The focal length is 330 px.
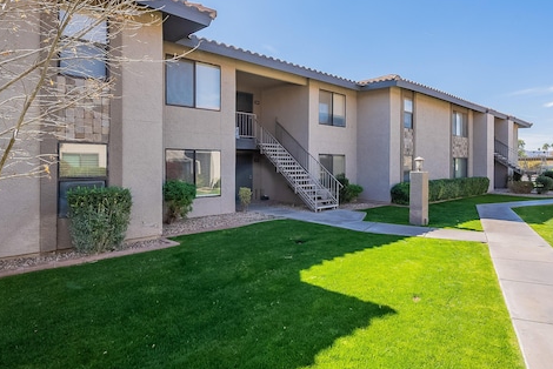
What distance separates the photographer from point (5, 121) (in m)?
6.65

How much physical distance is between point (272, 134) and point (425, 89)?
319 inches

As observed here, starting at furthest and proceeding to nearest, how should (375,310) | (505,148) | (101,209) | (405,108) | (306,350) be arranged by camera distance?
(505,148)
(405,108)
(101,209)
(375,310)
(306,350)

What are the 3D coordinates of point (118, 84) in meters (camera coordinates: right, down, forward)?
(-3.66, -2.40, 7.99)

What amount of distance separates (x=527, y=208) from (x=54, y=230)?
16557 mm

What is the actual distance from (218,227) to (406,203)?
873 centimetres

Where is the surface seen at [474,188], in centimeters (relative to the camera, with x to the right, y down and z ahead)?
(1227, 24, 1901)

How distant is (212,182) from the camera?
11703mm

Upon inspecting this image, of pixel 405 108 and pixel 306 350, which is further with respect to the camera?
pixel 405 108

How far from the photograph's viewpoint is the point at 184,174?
1112cm

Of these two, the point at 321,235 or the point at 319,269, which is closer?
the point at 319,269

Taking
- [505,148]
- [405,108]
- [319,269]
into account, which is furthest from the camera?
[505,148]

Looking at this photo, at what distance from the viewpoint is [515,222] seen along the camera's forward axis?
10.0 metres

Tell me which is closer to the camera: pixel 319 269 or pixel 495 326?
pixel 495 326

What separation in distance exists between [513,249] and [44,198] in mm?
10200

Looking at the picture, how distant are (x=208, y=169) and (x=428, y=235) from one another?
7.36 m

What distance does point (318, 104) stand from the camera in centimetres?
1431

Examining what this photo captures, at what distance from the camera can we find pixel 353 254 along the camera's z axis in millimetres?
6905

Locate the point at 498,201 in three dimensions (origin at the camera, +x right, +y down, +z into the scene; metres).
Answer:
(11.69, 0.89, 16.11)

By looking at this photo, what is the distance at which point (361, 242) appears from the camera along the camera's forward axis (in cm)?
786

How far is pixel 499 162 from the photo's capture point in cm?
2328

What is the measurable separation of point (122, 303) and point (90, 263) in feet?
7.74

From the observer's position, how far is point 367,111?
51.4 feet
